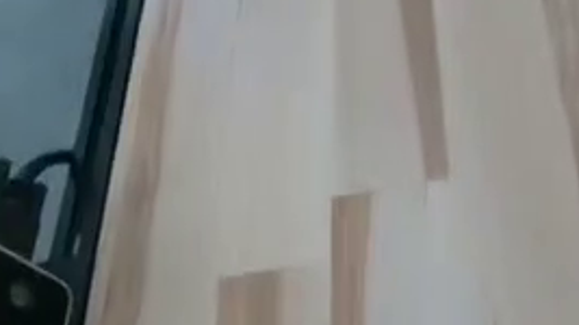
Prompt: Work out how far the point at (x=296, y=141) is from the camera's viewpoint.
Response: The depth is 11.2 inches.

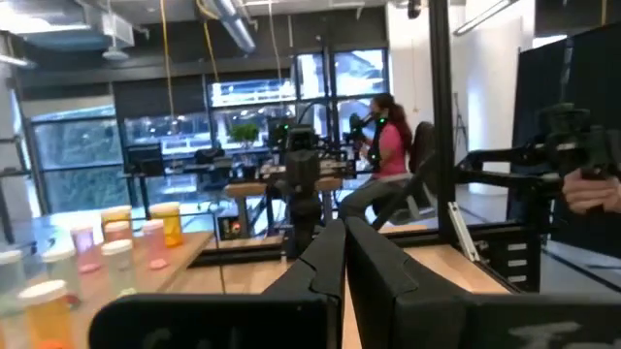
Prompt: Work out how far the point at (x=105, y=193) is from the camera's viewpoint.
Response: The depth is 166.6 inches.

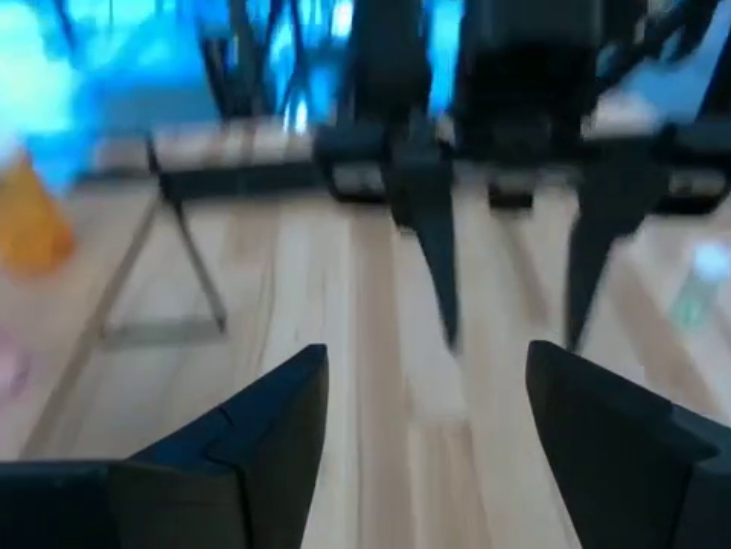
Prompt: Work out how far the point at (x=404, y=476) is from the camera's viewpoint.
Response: The depth is 12.6 inches.

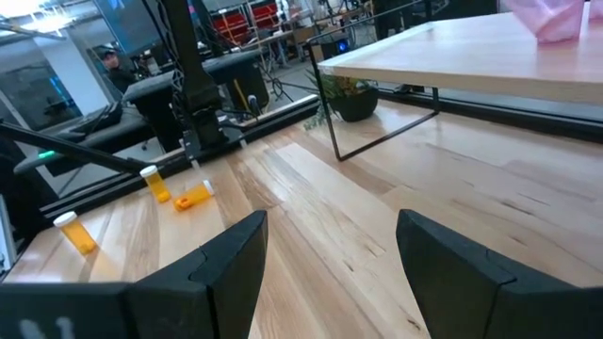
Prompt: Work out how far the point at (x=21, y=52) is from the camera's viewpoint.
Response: The depth is 133.0 inches.

